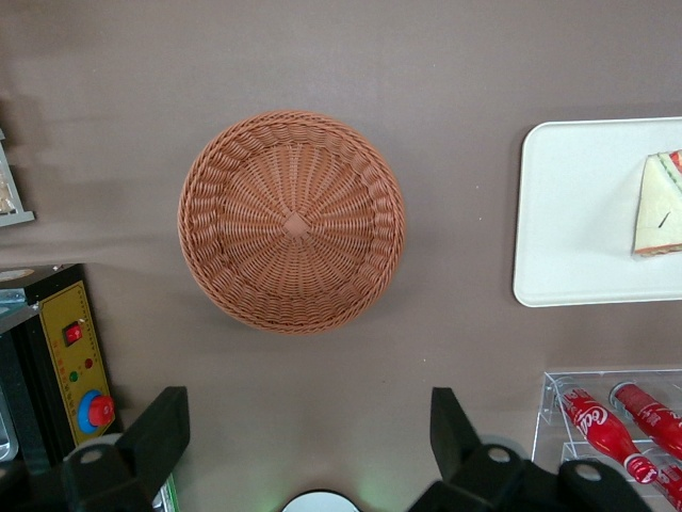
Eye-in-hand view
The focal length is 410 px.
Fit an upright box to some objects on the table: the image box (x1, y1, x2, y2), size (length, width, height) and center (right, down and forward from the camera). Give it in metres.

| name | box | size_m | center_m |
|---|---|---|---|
| round wicker basket | [178, 111, 405, 334] | [0.282, 0.280, 0.057] | [-0.063, -0.042, 0.561] |

